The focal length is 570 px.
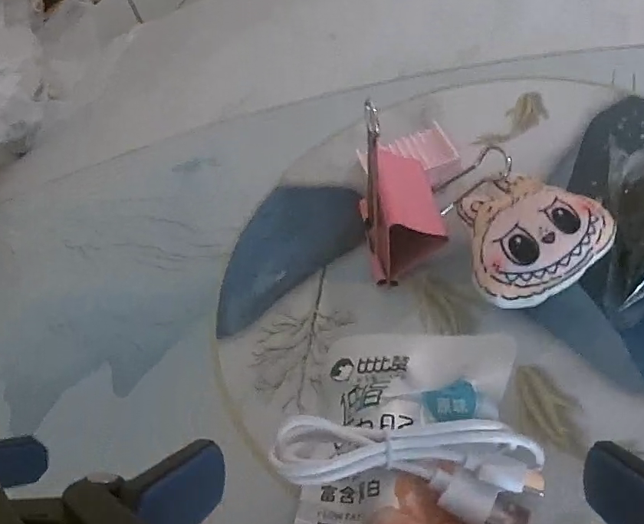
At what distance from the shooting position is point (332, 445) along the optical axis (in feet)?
0.506

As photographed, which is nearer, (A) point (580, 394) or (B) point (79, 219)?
(A) point (580, 394)

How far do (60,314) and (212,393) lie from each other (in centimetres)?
13.2

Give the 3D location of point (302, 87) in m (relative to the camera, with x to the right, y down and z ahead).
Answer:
(-0.015, -0.116, 0.367)

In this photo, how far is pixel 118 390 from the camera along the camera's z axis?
0.242m

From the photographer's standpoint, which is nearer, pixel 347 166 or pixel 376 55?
pixel 347 166

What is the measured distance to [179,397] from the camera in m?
0.226

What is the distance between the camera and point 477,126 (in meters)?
0.279

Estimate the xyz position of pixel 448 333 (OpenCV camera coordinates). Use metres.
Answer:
(0.046, 0.026, 0.201)

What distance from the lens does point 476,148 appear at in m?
0.267

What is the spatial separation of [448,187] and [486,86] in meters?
0.087

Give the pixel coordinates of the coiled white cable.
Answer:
[411, 456]

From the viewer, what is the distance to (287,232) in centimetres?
27.2

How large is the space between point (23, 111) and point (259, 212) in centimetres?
33.3

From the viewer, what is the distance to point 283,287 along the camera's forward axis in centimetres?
24.7

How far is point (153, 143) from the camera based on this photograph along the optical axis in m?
0.391

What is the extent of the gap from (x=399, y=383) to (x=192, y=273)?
0.136 meters

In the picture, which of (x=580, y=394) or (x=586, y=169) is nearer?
(x=580, y=394)
